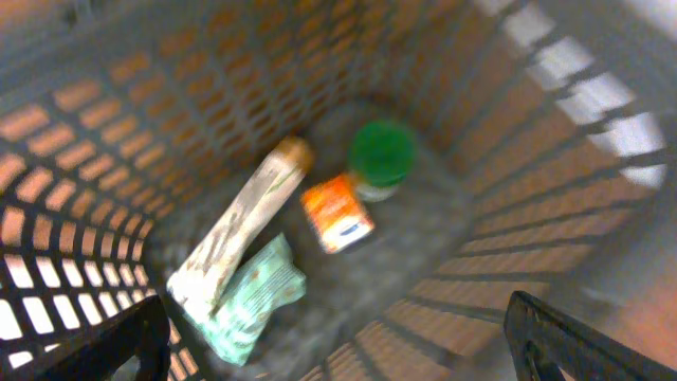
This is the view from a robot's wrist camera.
From the fingertips, the distance to the orange packet comes to 283 mm.
Counting only the direction the gripper points, the green-lidded jar is ahead of the jaw tips by 264 mm.
The green-lidded jar lies to the gripper's right.
